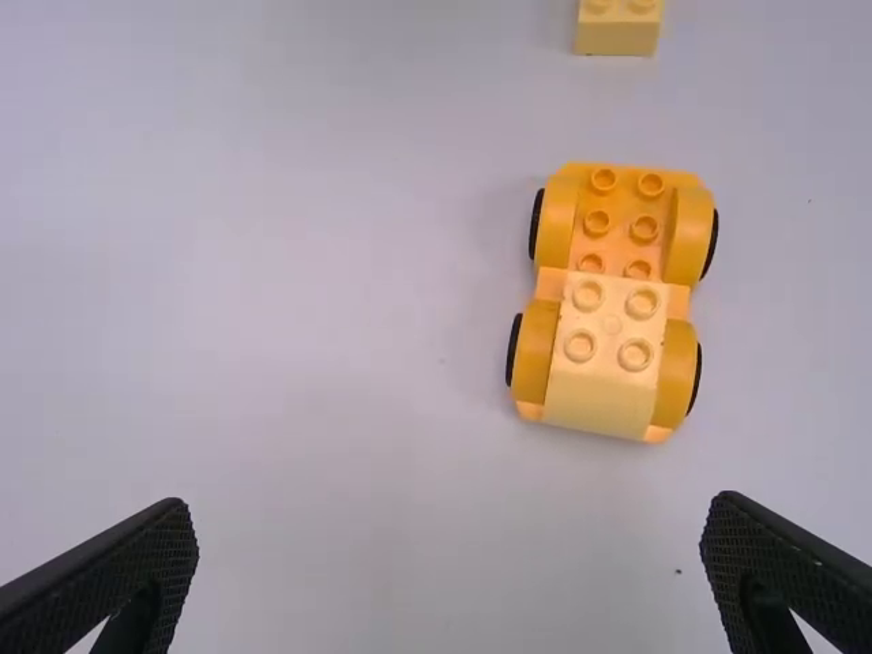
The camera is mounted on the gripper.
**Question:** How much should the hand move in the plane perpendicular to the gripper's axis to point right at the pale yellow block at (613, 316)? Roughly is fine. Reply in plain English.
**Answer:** 5 centimetres to the right and 1 centimetre up, then it's aligned.

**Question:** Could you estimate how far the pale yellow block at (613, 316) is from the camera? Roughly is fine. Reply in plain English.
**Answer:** 16 centimetres or so.

